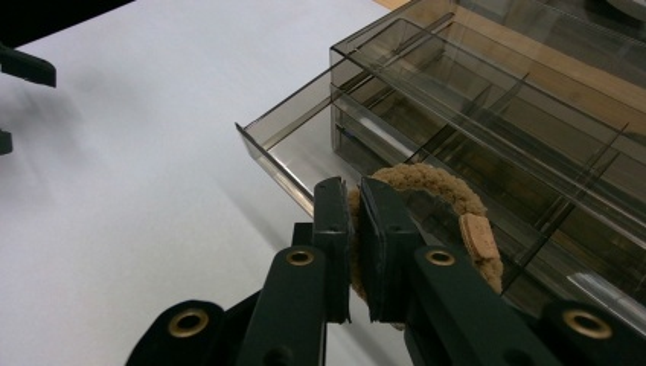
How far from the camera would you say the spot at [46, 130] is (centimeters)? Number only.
32.4
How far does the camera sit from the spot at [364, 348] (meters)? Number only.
0.206
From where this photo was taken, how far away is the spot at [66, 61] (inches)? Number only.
15.1
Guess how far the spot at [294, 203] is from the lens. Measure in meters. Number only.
0.265
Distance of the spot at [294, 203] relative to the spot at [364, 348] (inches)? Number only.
4.5
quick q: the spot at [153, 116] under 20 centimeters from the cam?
no
